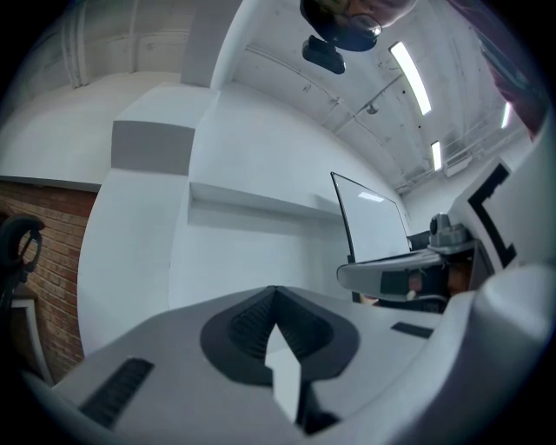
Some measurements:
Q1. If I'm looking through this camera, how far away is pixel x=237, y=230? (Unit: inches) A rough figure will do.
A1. Around 28 inches.

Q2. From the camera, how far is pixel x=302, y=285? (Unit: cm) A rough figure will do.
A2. Approximately 79 centimetres.

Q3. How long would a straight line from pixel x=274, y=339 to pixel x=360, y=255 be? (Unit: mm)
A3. About 685 millimetres.

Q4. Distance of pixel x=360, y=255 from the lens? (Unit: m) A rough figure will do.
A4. 0.68 metres, roughly.

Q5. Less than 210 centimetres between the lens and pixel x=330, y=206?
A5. yes

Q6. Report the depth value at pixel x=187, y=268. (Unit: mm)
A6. 527 millimetres, roughly.

